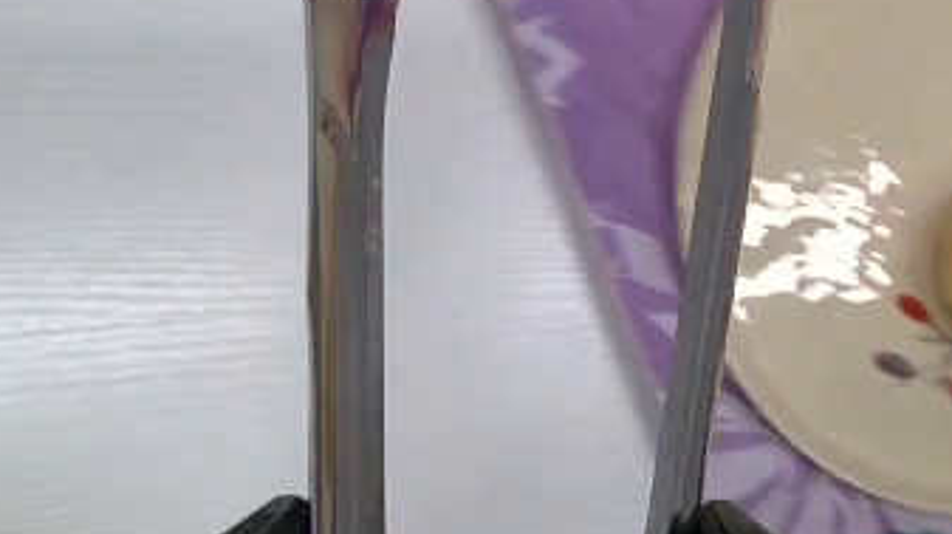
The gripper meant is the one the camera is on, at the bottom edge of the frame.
[INFO] remaining gripper advance to the plate at x=882, y=80: 223 mm
[INFO] fingertip-to-plate at x=882, y=80 lateral offset: right: 114 mm
